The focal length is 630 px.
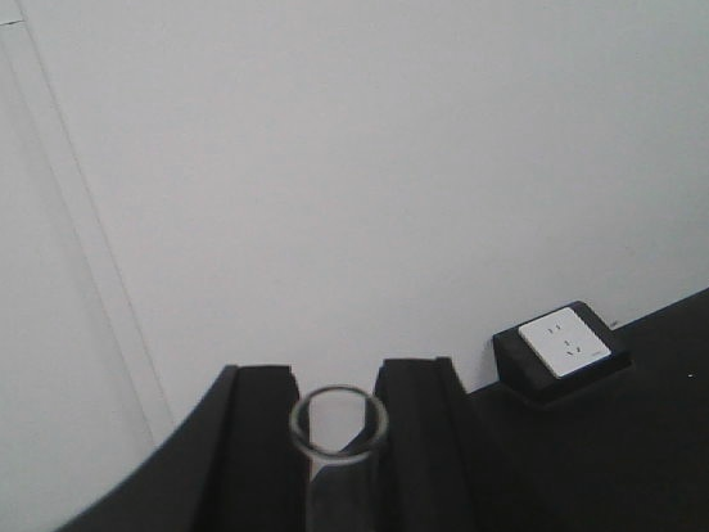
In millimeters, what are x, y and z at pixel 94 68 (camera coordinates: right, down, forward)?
(-256, -195, 618)

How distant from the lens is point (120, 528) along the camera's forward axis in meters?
0.073

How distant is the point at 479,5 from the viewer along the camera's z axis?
0.762 m

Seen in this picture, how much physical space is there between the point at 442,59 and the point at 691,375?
493 millimetres

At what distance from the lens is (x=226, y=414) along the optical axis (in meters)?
0.103

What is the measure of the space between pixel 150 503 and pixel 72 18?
638 millimetres

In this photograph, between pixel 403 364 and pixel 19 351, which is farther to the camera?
pixel 19 351

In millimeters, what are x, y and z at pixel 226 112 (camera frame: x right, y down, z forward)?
(-137, -165, 674)

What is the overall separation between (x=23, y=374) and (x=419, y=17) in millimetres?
582

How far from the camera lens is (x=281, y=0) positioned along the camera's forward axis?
0.673 m

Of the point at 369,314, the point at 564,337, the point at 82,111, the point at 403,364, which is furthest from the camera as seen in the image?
the point at 564,337

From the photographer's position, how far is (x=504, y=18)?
2.550ft

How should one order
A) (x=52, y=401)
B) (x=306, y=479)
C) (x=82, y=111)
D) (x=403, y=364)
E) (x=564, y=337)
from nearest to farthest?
(x=306, y=479), (x=403, y=364), (x=82, y=111), (x=52, y=401), (x=564, y=337)

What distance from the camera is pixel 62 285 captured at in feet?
2.112

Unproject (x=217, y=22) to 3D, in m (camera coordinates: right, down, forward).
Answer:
(-0.142, -0.253, 0.653)

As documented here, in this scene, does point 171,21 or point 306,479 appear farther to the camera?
point 171,21

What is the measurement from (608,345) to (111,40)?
2.275 feet

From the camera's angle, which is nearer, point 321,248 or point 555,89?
point 321,248

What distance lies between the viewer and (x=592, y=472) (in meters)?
0.681

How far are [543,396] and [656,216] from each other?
0.335 meters

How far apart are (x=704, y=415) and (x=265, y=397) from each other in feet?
2.461

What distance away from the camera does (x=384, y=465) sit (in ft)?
0.325

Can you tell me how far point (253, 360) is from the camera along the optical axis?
0.746 m
